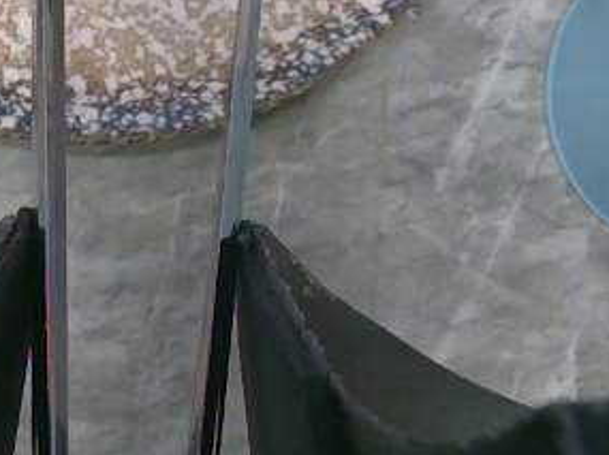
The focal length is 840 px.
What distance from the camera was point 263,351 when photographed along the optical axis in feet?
0.354

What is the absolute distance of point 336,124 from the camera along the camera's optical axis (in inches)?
10.83

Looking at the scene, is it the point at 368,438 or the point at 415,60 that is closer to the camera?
the point at 368,438

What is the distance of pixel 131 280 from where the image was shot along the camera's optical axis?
256mm

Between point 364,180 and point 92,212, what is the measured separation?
0.293 ft

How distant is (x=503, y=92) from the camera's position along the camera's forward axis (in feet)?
0.970

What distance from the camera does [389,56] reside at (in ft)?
0.918

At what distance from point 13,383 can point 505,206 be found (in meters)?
0.210

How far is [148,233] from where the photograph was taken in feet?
0.842

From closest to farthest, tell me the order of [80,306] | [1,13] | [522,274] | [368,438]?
[368,438] → [1,13] → [80,306] → [522,274]

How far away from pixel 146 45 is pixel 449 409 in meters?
0.188

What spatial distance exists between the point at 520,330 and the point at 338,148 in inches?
3.57

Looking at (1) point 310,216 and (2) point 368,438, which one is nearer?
(2) point 368,438

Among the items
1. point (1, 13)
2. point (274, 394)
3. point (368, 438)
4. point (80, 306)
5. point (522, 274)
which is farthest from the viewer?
point (522, 274)

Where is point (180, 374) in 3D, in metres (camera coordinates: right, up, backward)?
(-0.039, -0.046, -0.264)

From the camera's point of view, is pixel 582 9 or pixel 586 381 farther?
pixel 586 381

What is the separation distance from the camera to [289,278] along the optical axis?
0.114 meters

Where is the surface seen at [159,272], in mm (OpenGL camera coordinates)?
(-45, -14, -259)

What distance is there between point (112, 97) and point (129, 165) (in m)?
0.027

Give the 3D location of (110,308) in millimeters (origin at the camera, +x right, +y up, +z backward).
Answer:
(-60, -25, -254)

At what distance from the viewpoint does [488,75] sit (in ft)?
0.962

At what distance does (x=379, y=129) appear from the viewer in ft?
0.921

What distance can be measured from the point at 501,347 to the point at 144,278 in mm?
126
